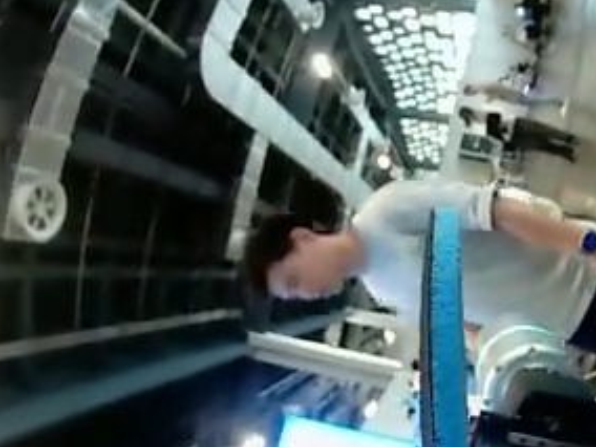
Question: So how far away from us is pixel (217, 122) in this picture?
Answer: Maybe 5.70 m.

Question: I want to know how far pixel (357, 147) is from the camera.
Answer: Looks like 8.02 m.

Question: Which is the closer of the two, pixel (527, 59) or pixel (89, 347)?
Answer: Pixel (89, 347), it seems.

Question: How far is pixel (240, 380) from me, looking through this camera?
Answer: It's 6.24 m away.

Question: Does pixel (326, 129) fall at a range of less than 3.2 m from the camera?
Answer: No.

